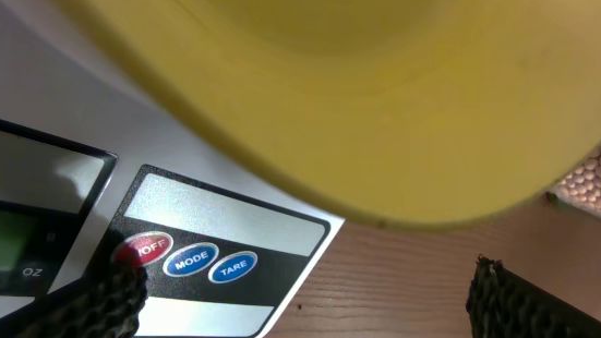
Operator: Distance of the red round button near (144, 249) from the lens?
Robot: 95 millimetres.
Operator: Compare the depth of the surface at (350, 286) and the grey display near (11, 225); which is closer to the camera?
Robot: The grey display near (11, 225).
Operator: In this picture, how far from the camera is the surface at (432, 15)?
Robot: 79 millimetres.
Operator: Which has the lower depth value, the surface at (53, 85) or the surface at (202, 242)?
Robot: The surface at (53, 85).
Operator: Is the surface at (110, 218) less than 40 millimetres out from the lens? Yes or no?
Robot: No.
